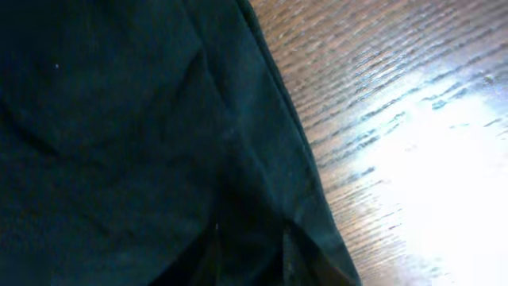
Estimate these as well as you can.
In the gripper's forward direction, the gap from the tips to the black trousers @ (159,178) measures 1.4 centimetres.
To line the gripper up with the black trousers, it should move 3.6 centimetres to the left and 1.6 centimetres up.
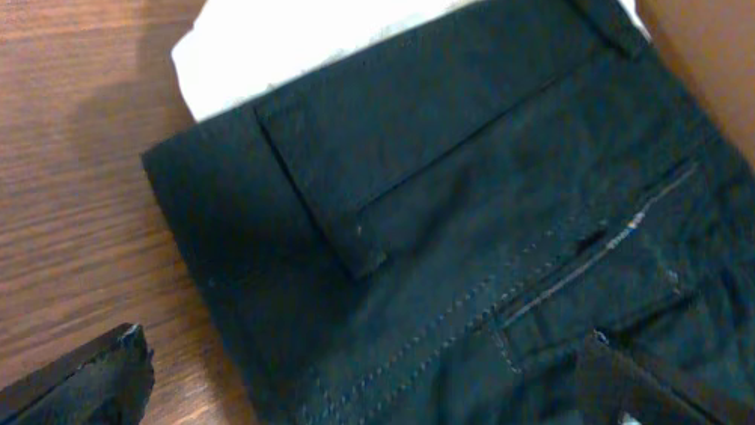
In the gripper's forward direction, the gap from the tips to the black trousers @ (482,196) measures 7.4 centimetres.
